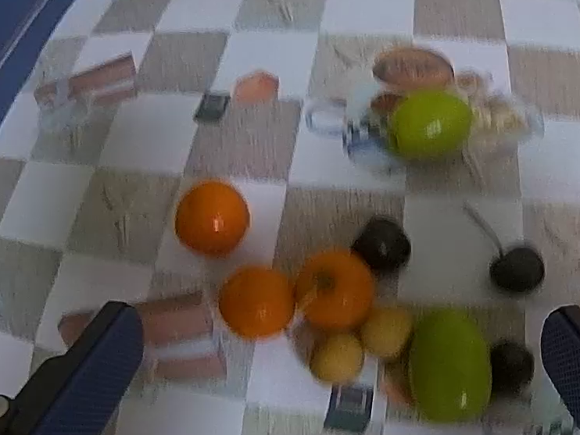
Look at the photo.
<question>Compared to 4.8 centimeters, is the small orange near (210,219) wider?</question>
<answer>No</answer>
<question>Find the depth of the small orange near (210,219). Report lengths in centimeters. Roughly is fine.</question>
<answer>23</answer>
